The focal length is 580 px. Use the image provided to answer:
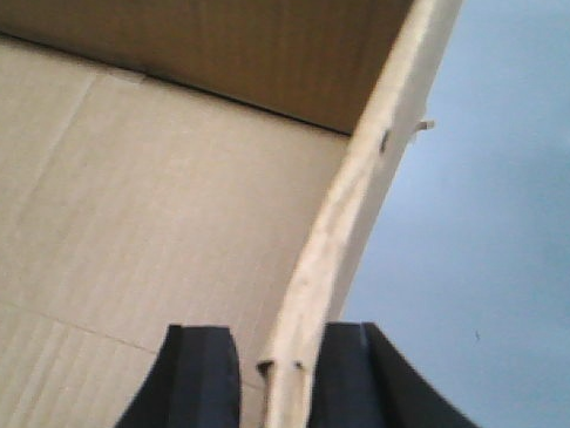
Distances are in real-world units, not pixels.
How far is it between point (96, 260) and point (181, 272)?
1.69 inches

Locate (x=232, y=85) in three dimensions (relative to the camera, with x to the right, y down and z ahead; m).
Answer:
(-0.028, -0.070, 0.315)

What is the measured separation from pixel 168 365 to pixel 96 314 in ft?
0.645

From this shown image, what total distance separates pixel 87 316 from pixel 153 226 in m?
0.054

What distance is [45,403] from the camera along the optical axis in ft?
0.854

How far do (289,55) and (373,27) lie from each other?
0.049 m

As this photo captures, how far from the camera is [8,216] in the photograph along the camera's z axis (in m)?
0.297

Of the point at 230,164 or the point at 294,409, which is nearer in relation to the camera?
the point at 294,409

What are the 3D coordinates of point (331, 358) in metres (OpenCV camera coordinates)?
(0.008, 0.024, 0.098)

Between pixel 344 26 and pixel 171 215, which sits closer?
pixel 344 26

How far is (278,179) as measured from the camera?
0.311 metres

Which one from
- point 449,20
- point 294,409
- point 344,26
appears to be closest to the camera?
point 294,409

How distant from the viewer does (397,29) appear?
242 millimetres

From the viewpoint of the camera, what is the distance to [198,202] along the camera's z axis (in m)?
0.304

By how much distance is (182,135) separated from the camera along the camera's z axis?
0.322 m

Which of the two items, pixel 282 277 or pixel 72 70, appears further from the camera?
pixel 72 70

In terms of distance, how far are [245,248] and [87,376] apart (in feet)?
0.313

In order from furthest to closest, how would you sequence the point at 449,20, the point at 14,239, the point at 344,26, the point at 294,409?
1. the point at 14,239
2. the point at 344,26
3. the point at 449,20
4. the point at 294,409

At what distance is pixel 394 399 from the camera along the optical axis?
8.4cm

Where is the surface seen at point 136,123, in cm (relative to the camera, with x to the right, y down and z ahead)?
(-8.3, -5.1, 32.3)

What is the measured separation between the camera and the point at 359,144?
0.121 metres

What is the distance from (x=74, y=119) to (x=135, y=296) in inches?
4.40

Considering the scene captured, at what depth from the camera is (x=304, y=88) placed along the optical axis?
29.7cm
